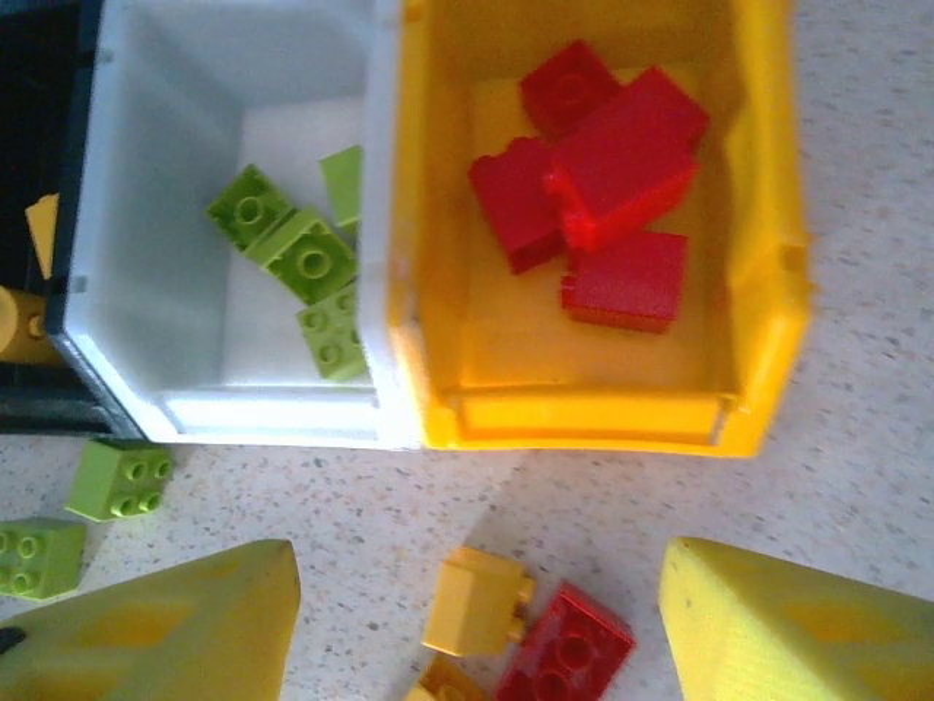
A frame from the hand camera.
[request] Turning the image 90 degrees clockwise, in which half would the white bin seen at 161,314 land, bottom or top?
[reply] top
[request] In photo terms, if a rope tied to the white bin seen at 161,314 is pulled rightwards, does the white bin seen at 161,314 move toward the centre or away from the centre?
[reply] toward the centre
